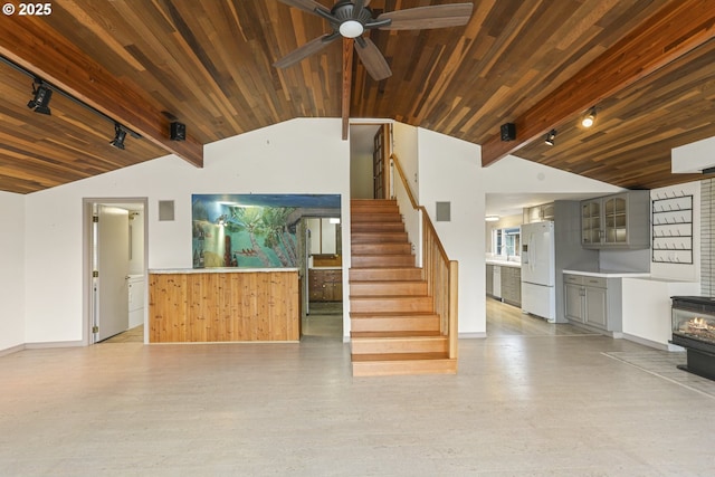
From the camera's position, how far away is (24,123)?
3.45 m

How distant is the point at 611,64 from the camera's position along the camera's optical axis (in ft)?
9.83

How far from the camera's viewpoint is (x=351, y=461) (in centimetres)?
248

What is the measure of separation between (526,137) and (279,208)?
11.6ft

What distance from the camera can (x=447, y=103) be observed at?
463 centimetres

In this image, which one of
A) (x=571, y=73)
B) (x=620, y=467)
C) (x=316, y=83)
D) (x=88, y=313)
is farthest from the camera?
(x=88, y=313)

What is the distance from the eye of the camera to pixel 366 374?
157 inches

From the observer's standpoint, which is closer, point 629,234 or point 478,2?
point 478,2

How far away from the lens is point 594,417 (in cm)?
304

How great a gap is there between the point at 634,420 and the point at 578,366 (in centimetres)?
135

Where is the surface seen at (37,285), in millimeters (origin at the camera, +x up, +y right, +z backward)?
(-649, -4428, -5297)

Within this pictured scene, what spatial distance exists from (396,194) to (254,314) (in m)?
3.48

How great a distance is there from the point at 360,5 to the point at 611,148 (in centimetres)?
394

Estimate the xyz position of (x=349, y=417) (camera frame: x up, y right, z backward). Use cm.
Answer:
(-144, -7, -308)

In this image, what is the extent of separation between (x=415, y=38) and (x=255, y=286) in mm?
3832

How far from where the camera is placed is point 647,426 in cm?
290

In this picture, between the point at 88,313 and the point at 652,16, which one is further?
the point at 88,313

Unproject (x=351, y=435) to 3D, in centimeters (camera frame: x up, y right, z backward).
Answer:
(-144, -5, -281)

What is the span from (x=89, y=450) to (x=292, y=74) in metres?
3.74

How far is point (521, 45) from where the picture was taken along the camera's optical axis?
3109 millimetres

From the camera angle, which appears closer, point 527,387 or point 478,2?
point 478,2

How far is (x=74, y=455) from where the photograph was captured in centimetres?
257

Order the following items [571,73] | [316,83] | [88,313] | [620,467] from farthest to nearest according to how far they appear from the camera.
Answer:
[88,313] → [316,83] → [571,73] → [620,467]
